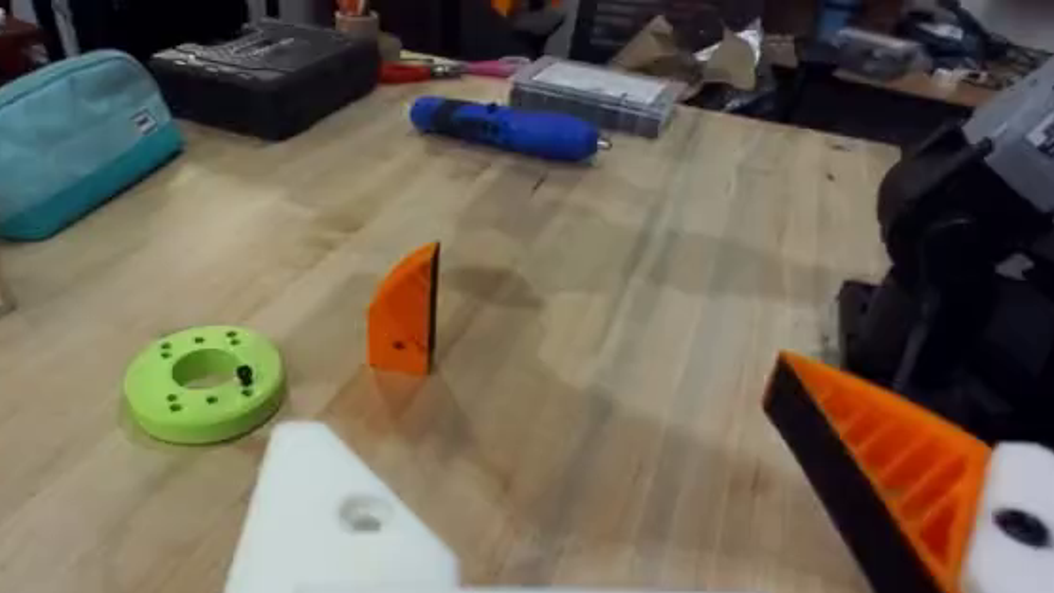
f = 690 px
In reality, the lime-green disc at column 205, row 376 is 8.7 cm wide.
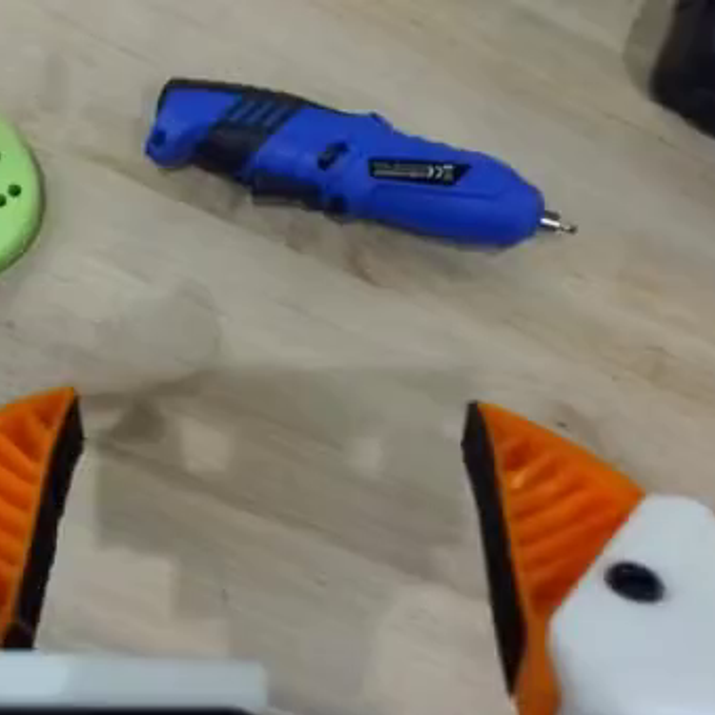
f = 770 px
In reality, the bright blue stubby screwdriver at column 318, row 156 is 5.2 cm wide.
